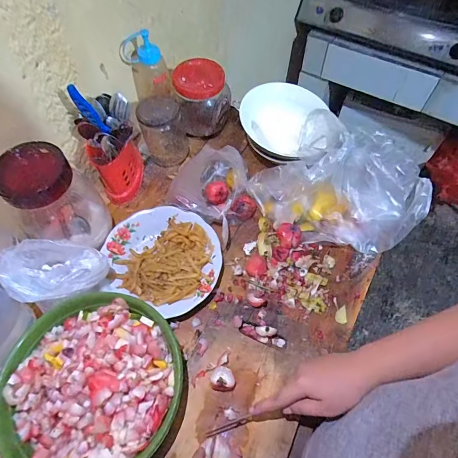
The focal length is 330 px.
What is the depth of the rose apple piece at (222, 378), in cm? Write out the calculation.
Endpoints: (209, 380), (235, 380)
True span ≈ 3.9 cm
Apparent span = 235 - 209 = 26 px
Depth = focal length · true span / apparent span = 330 · 3.9 / 26 = 49.5 cm
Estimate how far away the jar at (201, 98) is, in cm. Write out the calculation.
Endpoints: (201, 57), (201, 138)
True span ≈ 17.4 cm
Apparent span = 138 - 57 = 81 px
Depth = focal length · true span / apparent span = 330 · 17.4 / 81 = 70.9 cm
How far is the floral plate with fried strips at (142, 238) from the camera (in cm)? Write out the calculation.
Endpoints: (100, 250), (221, 250)
True span ≈ 21.7 cm
Apparent span = 221 - 100 = 121 px
Depth = focal length · true span / apparent span = 330 · 21.7 / 121 = 59.2 cm
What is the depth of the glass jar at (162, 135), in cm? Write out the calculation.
Endpoints: (153, 96), (172, 166)
True span ≈ 15.4 cm
Apparent span = √((172 - 153)² + (166 - 96)²) = 73 px
Depth = focal length · true span / apparent span = 330 · 15.4 / 73 = 69.6 cm
